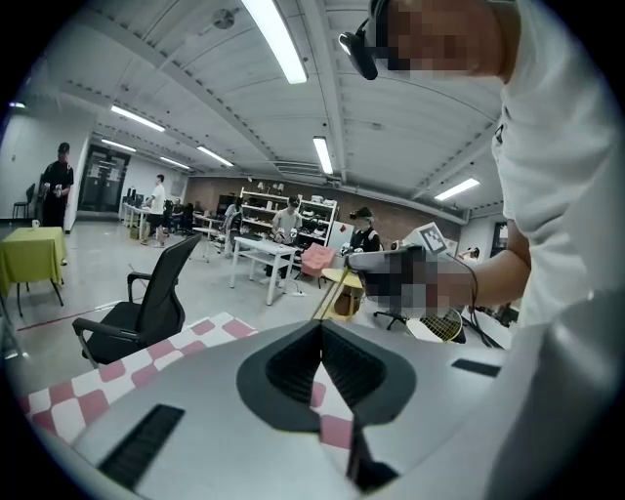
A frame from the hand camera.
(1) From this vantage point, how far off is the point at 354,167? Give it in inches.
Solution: approx. 130 in
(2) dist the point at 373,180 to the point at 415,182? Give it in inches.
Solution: approx. 44 in
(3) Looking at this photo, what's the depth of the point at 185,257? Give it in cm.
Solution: approx. 64 cm
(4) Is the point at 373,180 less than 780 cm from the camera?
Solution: yes
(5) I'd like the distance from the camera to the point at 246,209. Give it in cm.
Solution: approx. 453 cm
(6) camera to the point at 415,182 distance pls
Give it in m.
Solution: approx. 3.00 m
